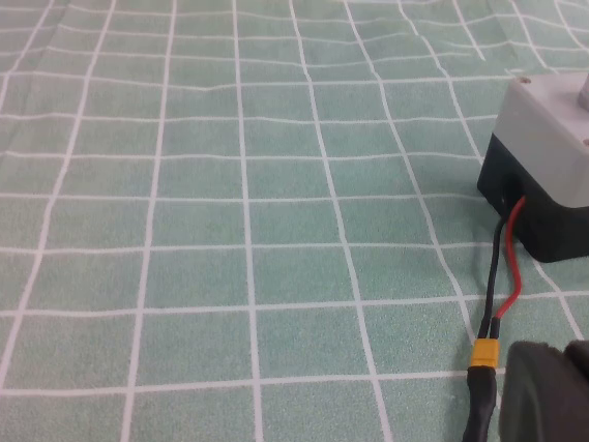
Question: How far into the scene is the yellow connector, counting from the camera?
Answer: 260 mm.

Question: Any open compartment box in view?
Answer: No.

